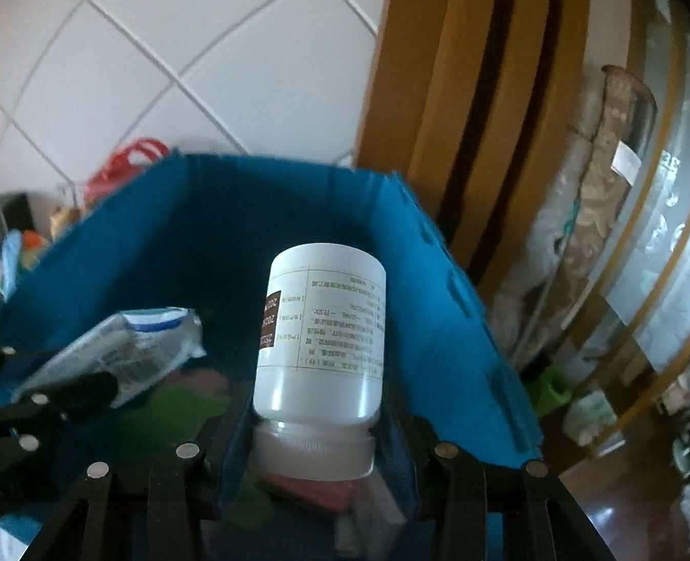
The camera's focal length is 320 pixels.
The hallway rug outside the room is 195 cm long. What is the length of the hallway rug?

195 cm

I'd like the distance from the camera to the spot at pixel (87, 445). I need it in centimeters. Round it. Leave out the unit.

22

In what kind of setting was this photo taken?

Indoors, beside a tiled wall

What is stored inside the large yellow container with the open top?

The large open container is blue, not yellow.

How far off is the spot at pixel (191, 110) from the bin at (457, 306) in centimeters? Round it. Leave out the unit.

69

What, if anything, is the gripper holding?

The gripper is holding a white bottle with its cap facing downward.

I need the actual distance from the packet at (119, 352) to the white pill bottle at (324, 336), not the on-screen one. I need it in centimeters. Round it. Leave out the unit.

10

